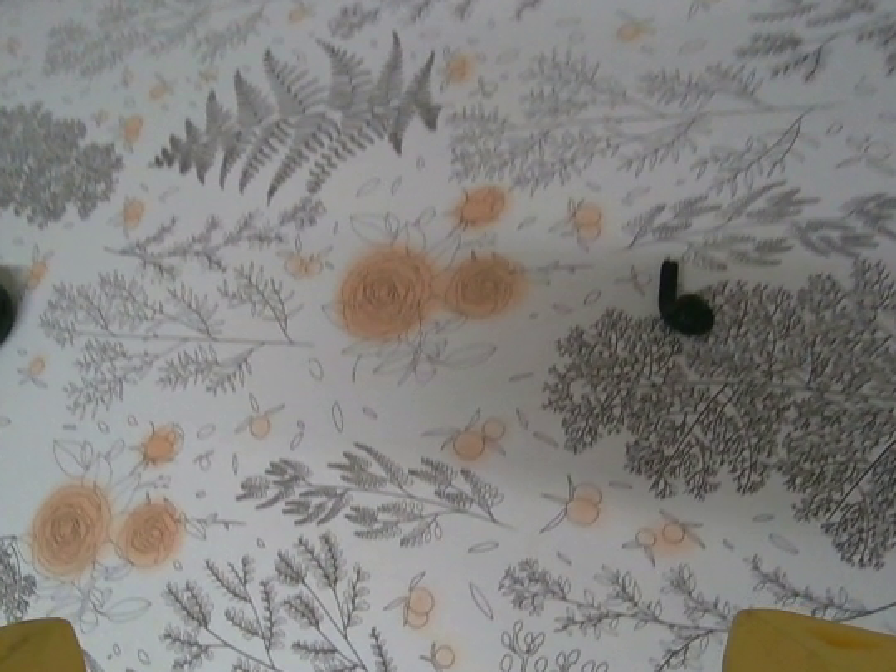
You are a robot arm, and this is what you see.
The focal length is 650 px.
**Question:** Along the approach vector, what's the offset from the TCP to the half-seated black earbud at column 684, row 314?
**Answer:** ~155 millimeters.

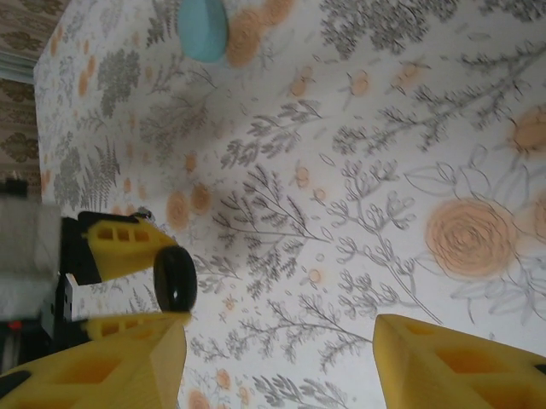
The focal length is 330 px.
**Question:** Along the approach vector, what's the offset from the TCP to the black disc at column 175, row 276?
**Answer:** ~108 millimeters.

